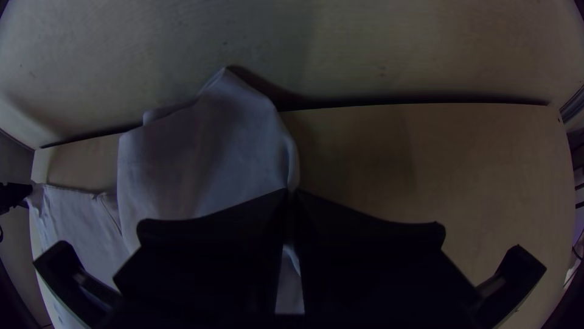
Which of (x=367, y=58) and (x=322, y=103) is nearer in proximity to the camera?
(x=367, y=58)

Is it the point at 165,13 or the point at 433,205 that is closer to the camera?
the point at 165,13

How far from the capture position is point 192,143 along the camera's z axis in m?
0.115

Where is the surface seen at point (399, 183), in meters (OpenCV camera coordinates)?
(0.064, 0.027, 0.111)

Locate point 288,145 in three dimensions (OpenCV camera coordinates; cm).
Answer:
(-0.1, 0.4, 11.3)

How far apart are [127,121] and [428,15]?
0.277 metres

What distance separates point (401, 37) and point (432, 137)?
6.8 centimetres

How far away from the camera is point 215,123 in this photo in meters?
0.121

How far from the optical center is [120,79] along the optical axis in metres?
0.122

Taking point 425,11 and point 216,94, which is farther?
point 216,94

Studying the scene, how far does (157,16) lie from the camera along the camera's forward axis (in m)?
0.081

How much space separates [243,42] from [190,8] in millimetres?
36

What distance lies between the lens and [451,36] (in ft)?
0.284

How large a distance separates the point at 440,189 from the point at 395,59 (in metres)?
0.086

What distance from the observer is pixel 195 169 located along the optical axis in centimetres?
11.3

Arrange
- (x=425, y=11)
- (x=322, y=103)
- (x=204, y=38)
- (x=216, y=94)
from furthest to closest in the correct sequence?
(x=322, y=103), (x=216, y=94), (x=204, y=38), (x=425, y=11)

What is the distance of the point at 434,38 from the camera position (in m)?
0.091

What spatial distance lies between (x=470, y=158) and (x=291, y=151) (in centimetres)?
12.5

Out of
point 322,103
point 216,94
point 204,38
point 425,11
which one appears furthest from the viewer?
point 322,103

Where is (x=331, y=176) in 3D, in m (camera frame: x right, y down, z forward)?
(0.024, 0.022, 0.120)

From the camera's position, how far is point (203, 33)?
0.097m

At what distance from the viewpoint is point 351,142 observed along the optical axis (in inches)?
4.92

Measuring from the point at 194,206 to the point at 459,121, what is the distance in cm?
18.6
